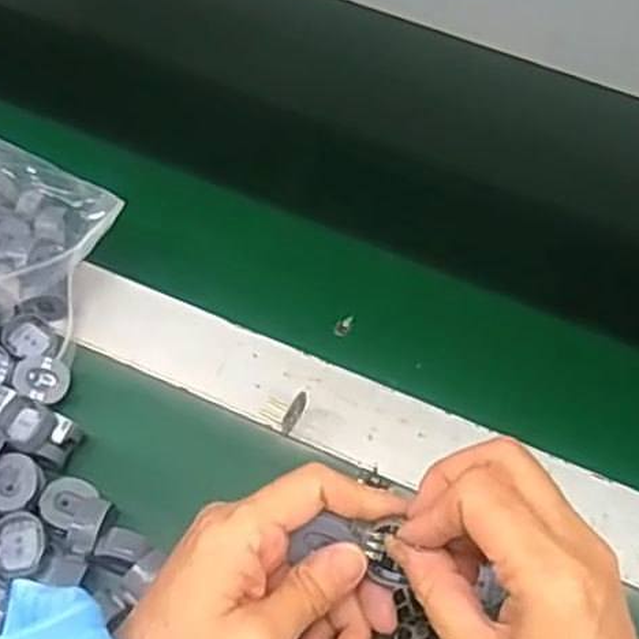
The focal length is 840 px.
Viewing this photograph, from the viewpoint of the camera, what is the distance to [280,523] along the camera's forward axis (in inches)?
12.92

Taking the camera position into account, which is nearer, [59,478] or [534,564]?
[534,564]

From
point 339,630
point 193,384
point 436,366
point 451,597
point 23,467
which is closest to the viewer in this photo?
point 451,597

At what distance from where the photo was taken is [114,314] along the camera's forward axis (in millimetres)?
496

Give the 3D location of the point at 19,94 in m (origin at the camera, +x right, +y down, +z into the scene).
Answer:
(-0.533, -0.400, 1.490)

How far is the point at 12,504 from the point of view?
1.352 ft

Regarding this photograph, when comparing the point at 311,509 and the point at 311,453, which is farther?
the point at 311,453

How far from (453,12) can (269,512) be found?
2.658 feet

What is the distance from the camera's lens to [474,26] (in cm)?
98.3

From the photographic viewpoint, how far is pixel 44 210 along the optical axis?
488mm

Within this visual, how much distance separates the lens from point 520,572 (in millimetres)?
286

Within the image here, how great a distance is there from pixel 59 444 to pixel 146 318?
0.094 metres

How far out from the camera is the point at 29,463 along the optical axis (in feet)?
1.391

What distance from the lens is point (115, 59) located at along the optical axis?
62.50 inches

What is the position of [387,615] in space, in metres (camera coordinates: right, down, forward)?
(0.028, 0.120, 0.347)

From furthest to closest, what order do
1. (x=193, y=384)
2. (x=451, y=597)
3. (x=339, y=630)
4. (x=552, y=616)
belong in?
1. (x=193, y=384)
2. (x=339, y=630)
3. (x=451, y=597)
4. (x=552, y=616)

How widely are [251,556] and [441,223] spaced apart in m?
0.829

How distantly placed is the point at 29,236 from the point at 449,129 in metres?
0.730

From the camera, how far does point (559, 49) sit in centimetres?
96.2

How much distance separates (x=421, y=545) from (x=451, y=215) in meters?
0.790

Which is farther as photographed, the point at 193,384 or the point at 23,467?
the point at 193,384

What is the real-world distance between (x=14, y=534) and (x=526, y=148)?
791 mm

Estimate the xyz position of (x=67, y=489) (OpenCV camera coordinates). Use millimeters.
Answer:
(-126, 85, 428)
